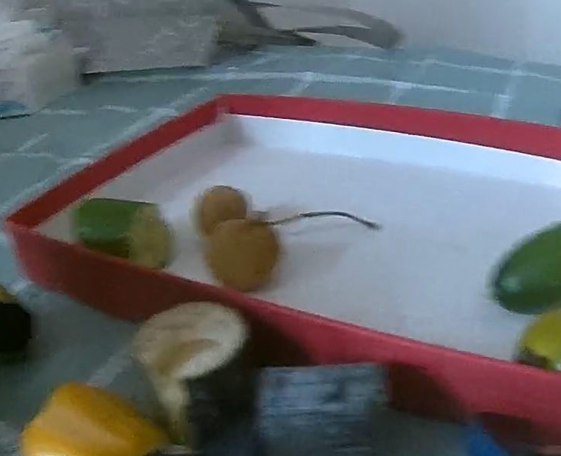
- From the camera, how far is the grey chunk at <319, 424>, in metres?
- roughly 0.124 meters
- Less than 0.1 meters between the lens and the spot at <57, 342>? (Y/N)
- N
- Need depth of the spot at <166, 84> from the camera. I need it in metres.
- roughly 0.567 meters
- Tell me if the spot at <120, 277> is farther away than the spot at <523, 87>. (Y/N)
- N
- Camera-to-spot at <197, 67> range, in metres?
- roughly 0.620 meters
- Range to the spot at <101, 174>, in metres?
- roughly 0.304 meters
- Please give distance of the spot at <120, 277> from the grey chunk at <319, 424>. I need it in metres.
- roughly 0.112 meters
